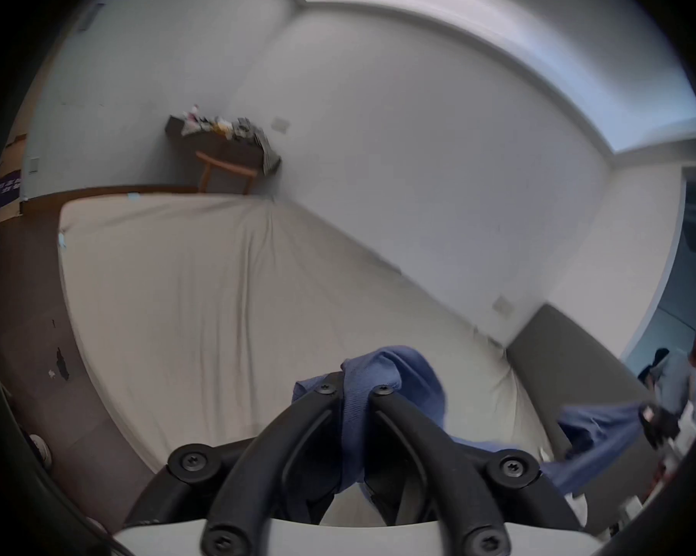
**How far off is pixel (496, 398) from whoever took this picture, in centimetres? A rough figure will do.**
73 centimetres

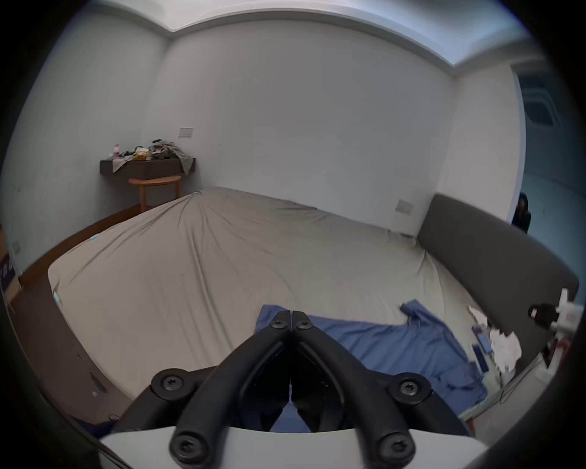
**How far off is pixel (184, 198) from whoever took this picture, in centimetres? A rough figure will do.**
103 centimetres

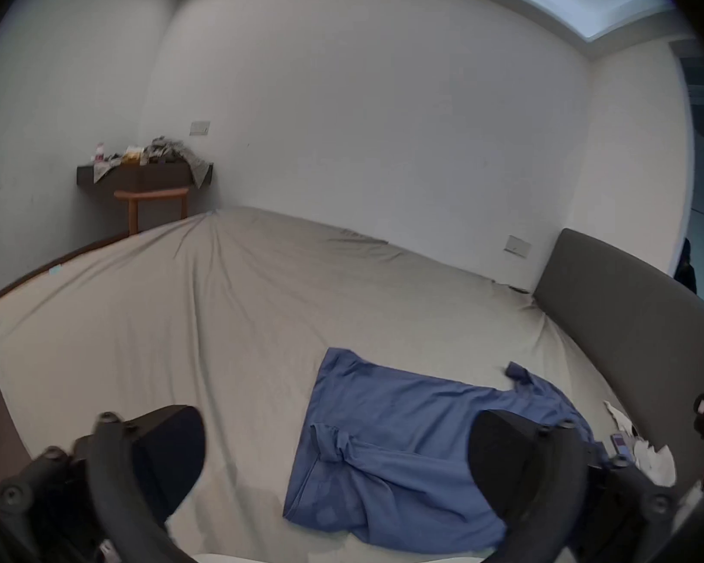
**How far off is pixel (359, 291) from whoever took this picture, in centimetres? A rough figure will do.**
75 centimetres

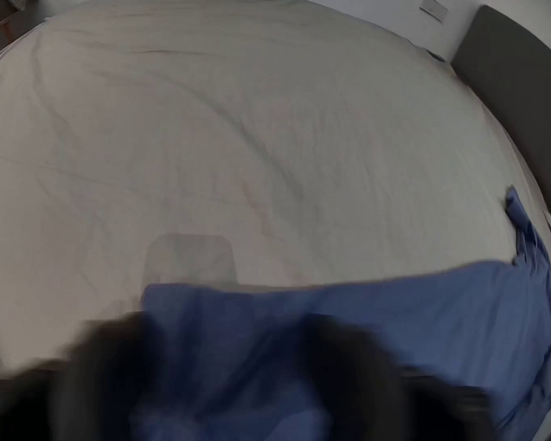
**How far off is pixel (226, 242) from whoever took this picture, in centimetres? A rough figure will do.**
12 centimetres

